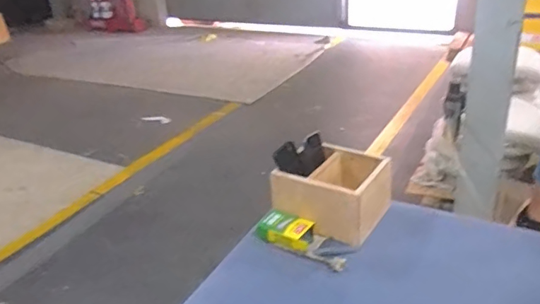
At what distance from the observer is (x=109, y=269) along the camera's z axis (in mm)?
2174

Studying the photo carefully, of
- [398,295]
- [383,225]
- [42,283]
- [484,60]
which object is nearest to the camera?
[398,295]

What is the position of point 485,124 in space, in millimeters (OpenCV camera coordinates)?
(682, -86, 1545)

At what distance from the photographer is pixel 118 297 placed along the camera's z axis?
2.168m

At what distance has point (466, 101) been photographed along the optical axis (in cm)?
154.1

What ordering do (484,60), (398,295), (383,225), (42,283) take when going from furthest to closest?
1. (42,283)
2. (484,60)
3. (383,225)
4. (398,295)

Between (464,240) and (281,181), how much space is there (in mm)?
414

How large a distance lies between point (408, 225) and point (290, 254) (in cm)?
28.9

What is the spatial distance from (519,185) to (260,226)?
166.8 cm

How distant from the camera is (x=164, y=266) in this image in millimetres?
2260

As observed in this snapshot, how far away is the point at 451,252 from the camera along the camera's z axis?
1027mm

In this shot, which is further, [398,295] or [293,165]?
[293,165]

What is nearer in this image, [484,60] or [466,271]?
[466,271]

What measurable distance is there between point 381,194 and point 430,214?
15.2 centimetres

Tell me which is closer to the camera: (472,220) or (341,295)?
(341,295)

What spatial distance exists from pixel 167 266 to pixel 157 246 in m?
0.108

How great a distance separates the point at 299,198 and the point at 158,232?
1324 mm

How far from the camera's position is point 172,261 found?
7.461 ft

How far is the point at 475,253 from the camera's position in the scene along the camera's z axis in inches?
40.33

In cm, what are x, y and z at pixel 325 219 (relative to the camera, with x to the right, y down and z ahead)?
(12.2, 14.8, 107.9)

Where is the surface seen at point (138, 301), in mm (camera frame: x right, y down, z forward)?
(-584, 662, 2199)

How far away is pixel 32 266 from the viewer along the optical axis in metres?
2.253

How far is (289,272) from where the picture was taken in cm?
98.0
